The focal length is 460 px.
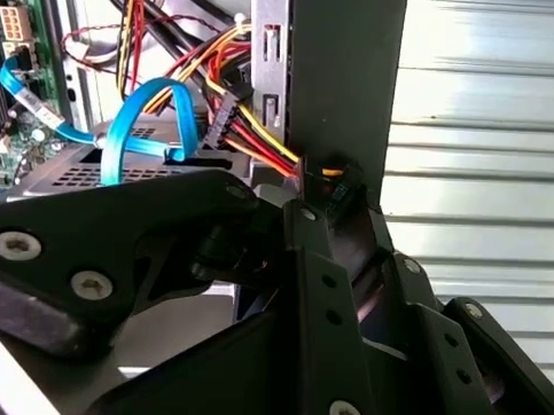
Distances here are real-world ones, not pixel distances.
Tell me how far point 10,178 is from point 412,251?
0.316 meters

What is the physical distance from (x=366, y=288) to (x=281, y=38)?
0.085 metres

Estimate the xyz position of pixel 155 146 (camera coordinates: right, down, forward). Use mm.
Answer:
(-65, -33, 249)

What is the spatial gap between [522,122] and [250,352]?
327mm

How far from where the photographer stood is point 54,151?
0.327m

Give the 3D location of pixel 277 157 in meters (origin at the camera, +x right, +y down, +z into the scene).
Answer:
(0.000, -0.018, 0.162)

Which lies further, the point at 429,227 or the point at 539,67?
the point at 429,227

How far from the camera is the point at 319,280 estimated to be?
0.303ft

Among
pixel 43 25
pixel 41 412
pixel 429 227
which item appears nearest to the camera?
pixel 41 412

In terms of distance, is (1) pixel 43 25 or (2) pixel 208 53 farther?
(1) pixel 43 25

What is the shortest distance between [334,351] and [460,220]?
1.064 ft

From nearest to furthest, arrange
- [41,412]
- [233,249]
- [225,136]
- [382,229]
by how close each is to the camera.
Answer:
1. [41,412]
2. [233,249]
3. [382,229]
4. [225,136]

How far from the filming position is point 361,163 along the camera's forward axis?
0.164 m

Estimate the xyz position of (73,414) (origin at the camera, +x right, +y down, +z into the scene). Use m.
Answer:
(-0.028, 0.028, 0.062)

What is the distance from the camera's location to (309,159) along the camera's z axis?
0.161 m

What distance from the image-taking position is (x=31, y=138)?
12.68 inches

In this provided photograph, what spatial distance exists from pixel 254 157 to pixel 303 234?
61mm

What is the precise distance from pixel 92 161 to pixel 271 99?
0.419ft

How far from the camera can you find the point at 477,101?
326mm

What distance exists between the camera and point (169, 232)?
0.313 ft

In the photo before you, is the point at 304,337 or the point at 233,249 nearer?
the point at 304,337

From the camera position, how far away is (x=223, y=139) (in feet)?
0.536

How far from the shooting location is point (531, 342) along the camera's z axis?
0.420m
